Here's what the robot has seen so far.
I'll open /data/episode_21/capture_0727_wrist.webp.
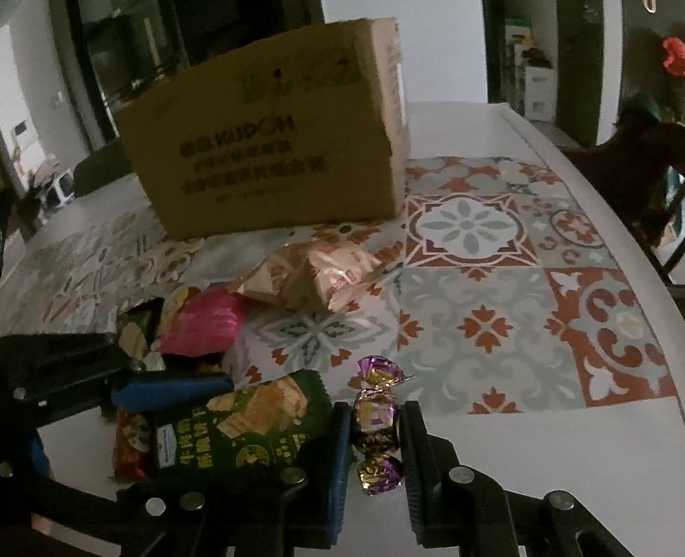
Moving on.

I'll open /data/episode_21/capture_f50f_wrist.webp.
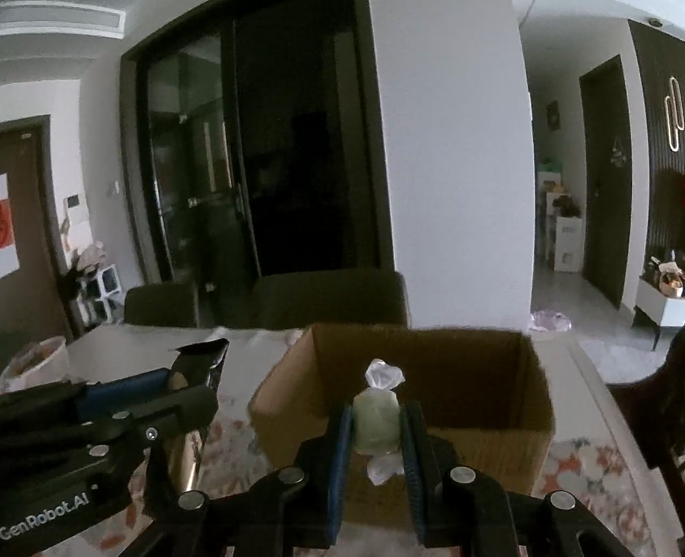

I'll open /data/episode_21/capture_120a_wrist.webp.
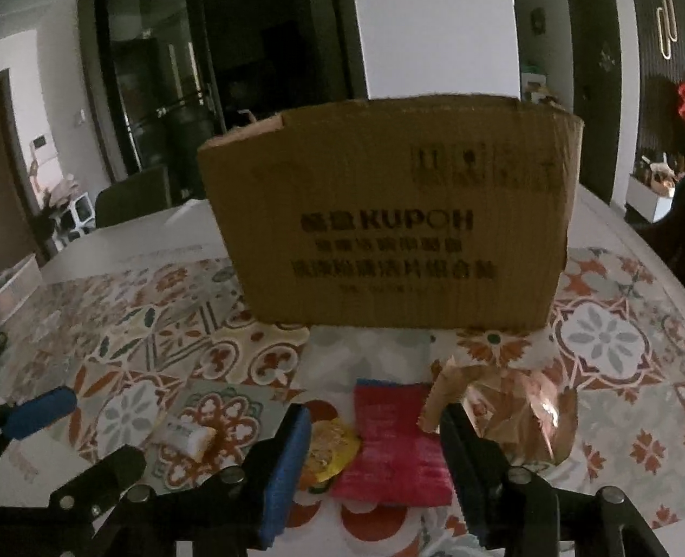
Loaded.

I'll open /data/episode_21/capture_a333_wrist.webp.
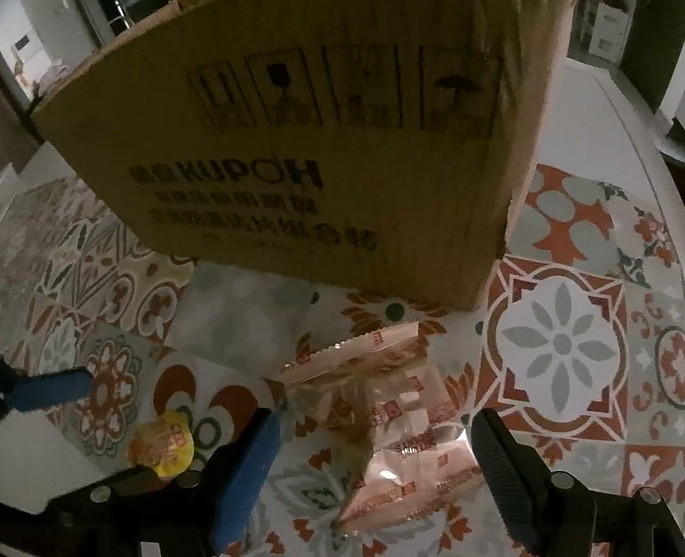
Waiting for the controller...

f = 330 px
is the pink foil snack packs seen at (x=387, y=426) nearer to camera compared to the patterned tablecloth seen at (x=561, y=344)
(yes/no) Yes
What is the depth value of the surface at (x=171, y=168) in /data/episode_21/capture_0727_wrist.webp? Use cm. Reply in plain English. The scene depth at the surface at (x=171, y=168) in /data/episode_21/capture_0727_wrist.webp is 24.9 cm.
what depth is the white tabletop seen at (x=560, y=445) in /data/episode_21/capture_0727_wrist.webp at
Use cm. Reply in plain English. The white tabletop seen at (x=560, y=445) in /data/episode_21/capture_0727_wrist.webp has a depth from the camera of 10.4 cm.
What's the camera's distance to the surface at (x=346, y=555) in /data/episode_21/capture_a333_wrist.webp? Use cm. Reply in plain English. The surface at (x=346, y=555) in /data/episode_21/capture_a333_wrist.webp lies at roughly 11.3 cm from the camera.
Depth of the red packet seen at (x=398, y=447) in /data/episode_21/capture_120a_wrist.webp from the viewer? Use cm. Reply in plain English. Measured from the camera, the red packet seen at (x=398, y=447) in /data/episode_21/capture_120a_wrist.webp is 13.7 cm away.
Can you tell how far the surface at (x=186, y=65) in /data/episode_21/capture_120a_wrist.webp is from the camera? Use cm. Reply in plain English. The scene depth at the surface at (x=186, y=65) in /data/episode_21/capture_120a_wrist.webp is 131.4 cm.
